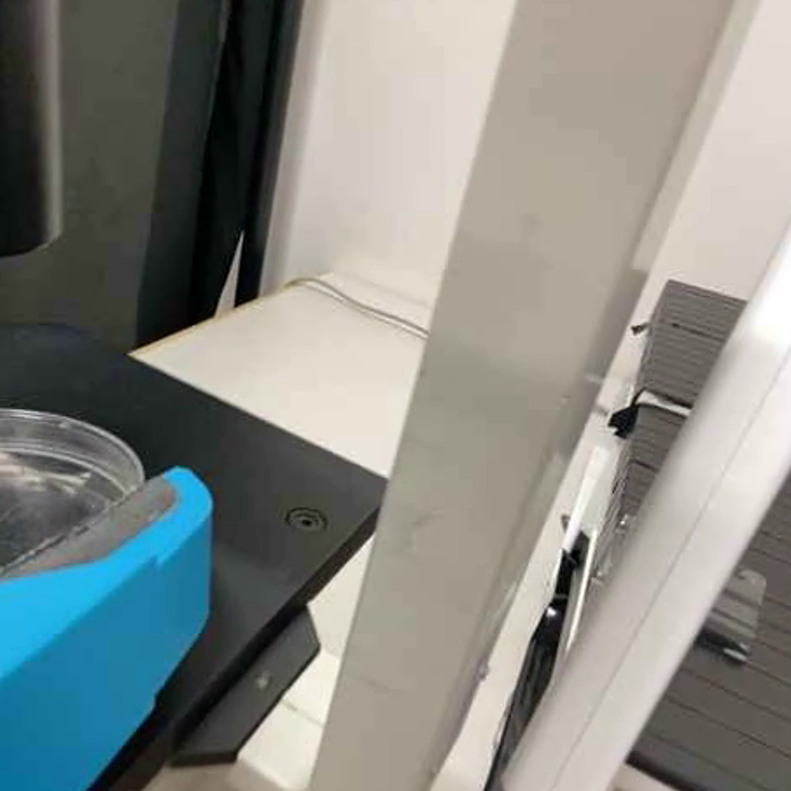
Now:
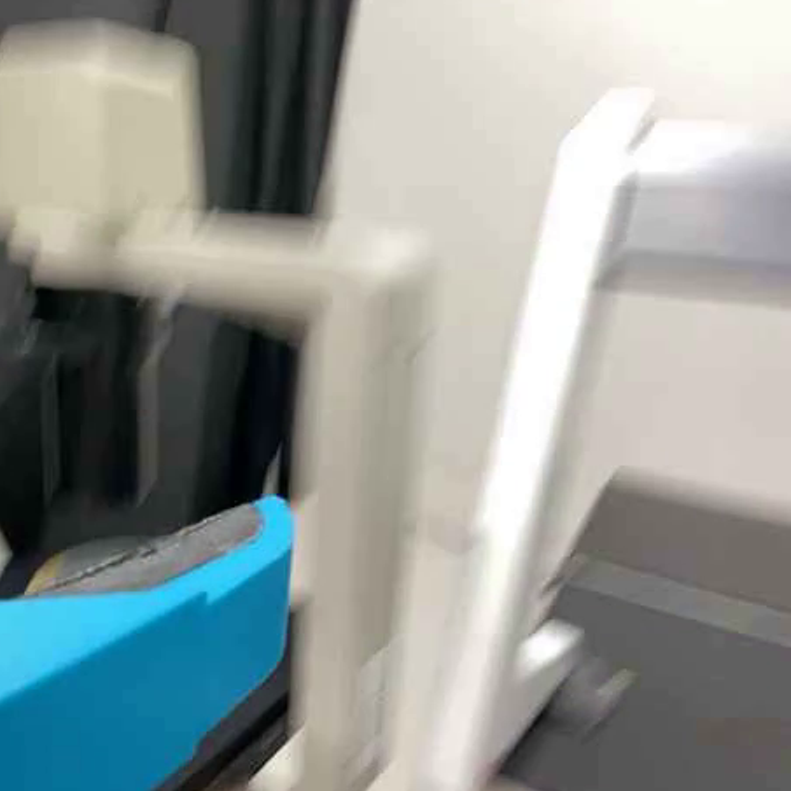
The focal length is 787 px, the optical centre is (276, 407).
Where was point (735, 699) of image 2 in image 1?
out of view
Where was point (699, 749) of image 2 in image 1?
out of view
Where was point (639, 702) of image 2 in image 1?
[790, 589]
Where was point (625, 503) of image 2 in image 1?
[696, 305]
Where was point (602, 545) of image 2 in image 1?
[684, 357]
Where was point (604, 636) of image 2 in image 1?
hidden
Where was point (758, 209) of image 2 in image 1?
out of view
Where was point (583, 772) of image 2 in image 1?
[746, 706]
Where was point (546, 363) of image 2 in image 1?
out of view
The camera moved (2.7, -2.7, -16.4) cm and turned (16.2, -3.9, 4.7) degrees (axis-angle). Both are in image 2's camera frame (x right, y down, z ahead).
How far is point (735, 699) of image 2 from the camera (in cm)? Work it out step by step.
Same point in image 1: out of view, so can't triangulate
Depth by eye ≈ 42.4 cm
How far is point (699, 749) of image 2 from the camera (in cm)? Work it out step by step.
Same point in image 1: out of view, so can't triangulate
Depth by eye ≈ 37.9 cm
